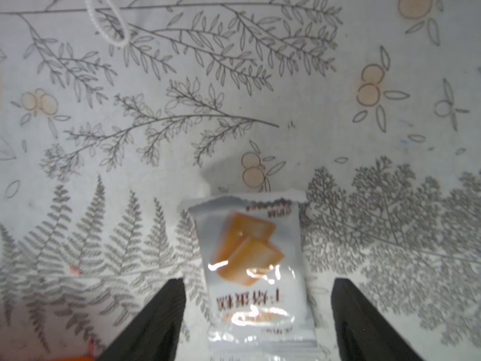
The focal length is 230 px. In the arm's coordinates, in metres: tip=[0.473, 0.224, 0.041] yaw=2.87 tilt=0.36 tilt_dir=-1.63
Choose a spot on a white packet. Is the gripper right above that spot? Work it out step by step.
White packet: pixel (248, 225)
Spot straight below the gripper: (260, 281)
Error right in the image ≈ -0.005 m
Error up in the image ≈ 0.025 m
Image right, in the arm's axes = (cos(yaw), sin(yaw)) = (cos(2.87), sin(2.87)) = (-0.963, 0.268)
Image up, in the arm's axes = (-sin(yaw), cos(yaw)) = (-0.268, -0.963)
Move = error right * image right + error up * image up = -0.005 * (-0.963, 0.268) + 0.025 * (-0.268, -0.963) = (-0.002, -0.025) m
Goal = tip + move = (0.473, 0.224) + (-0.002, -0.025) = (0.471, 0.199) m
Distance to move = sqrt((-0.002)^2 + (-0.025)^2) = 0.025 m
Lined up (within 0.02 m)? 0.025 >= 0.02, so no
